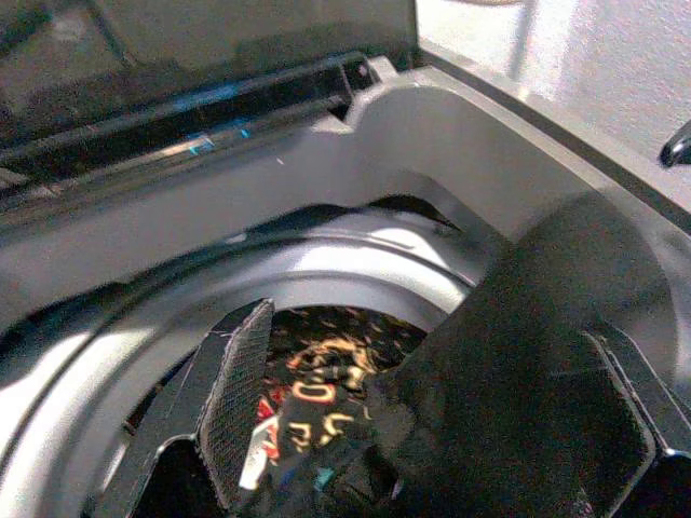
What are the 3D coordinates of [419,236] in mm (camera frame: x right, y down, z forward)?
(62, -18, 378)

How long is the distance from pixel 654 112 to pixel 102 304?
2.244 feet

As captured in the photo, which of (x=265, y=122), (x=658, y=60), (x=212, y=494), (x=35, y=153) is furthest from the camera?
(x=658, y=60)

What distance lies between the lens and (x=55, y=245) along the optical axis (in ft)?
0.843

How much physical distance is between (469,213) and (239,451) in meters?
0.263

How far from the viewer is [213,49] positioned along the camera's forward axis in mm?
268

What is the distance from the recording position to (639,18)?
54.8 centimetres

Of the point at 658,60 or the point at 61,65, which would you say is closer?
the point at 61,65

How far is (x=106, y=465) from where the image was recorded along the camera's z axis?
36.7cm

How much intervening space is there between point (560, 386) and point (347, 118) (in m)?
0.237

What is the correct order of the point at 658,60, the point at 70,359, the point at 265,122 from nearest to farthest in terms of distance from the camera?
the point at 265,122, the point at 70,359, the point at 658,60

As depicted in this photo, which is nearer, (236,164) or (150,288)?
(236,164)

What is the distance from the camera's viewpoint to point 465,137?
0.930 ft

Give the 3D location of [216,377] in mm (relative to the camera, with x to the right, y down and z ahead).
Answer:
(-23, 21, 76)

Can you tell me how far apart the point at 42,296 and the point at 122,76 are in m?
0.146

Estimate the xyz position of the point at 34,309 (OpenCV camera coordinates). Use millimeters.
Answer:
(-202, 33, 282)

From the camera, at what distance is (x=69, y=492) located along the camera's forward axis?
336mm

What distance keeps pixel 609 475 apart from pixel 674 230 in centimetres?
16.1

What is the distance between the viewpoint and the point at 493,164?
0.271 metres

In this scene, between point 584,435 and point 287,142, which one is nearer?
point 584,435

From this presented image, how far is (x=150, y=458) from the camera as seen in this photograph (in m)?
0.063

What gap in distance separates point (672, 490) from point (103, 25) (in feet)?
0.974

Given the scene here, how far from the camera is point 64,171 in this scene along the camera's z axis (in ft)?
0.813
